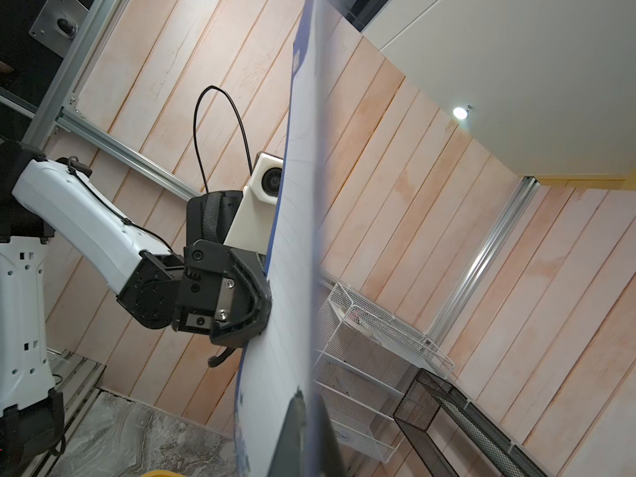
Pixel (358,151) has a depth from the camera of 0.72 metres.
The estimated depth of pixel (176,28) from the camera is 0.57 metres.
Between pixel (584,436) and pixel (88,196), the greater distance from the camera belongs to pixel (584,436).
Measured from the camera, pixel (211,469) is 0.58 metres away.
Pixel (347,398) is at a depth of 0.74 metres.
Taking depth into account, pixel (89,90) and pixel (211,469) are 0.72 metres apart.
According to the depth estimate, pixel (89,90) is 0.55 metres from the camera.
